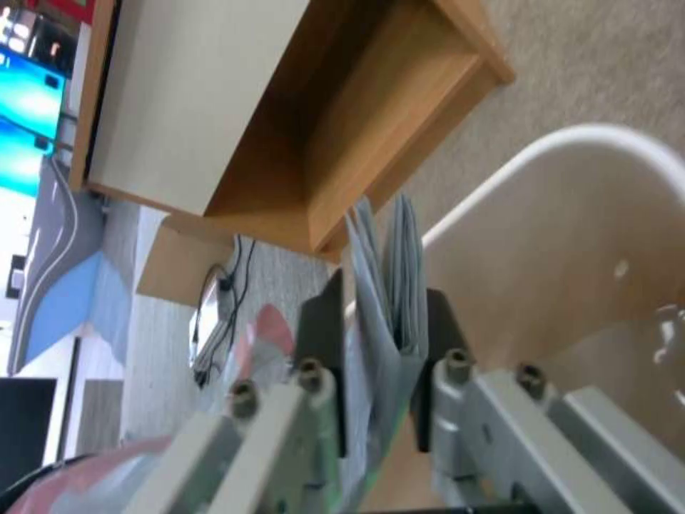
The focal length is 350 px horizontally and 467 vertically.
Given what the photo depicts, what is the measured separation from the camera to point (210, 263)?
115.4 cm

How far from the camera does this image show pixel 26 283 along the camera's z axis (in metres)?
4.103

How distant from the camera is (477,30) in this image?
0.411 m

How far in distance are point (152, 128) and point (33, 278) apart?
5154 millimetres

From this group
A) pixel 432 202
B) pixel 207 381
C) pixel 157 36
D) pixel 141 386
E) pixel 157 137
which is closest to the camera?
pixel 157 36

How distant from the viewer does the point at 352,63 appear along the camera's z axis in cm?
64.9

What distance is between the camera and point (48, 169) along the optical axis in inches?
173.72

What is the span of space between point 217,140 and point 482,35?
345 millimetres

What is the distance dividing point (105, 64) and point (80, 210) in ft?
17.524

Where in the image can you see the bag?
[384, 286]

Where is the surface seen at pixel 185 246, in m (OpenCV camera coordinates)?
(-0.491, -0.027, 1.079)

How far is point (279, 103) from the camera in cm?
76.6

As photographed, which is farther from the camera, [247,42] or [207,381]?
[207,381]

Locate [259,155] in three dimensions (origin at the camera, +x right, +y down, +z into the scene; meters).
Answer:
(-0.161, -0.147, 0.661)

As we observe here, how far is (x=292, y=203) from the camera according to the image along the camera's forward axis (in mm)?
670

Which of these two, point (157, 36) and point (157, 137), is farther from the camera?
point (157, 137)

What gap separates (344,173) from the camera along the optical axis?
622mm

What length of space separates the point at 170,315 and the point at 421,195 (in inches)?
57.01
